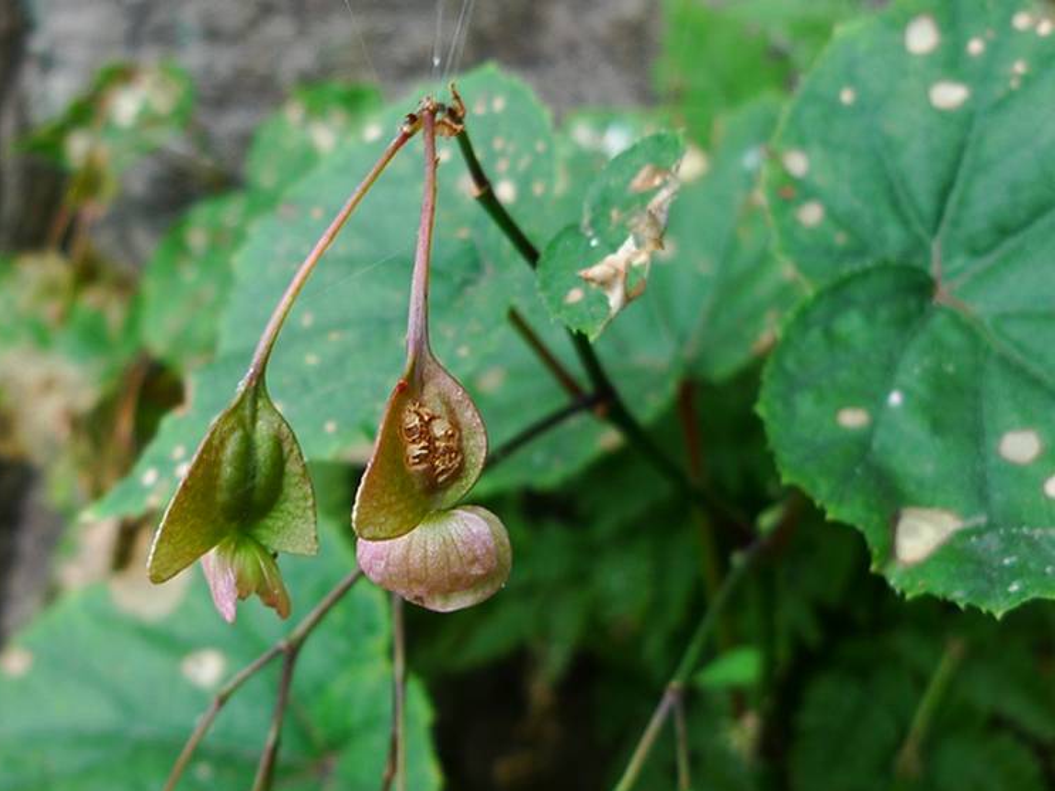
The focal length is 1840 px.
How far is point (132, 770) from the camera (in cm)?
25.3
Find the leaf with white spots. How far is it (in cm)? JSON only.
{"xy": [118, 751], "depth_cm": 25.8}
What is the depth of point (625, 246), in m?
0.166
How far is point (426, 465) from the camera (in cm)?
14.9
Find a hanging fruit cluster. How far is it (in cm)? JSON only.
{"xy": [396, 482], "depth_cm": 14.8}
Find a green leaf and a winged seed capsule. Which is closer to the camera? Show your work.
Green leaf: pixel (376, 290), depth ≈ 20.8 cm
Winged seed capsule: pixel (240, 506), depth ≈ 15.3 cm
Compare the depths: 15.3 < 20.8
Closer to the camera: winged seed capsule
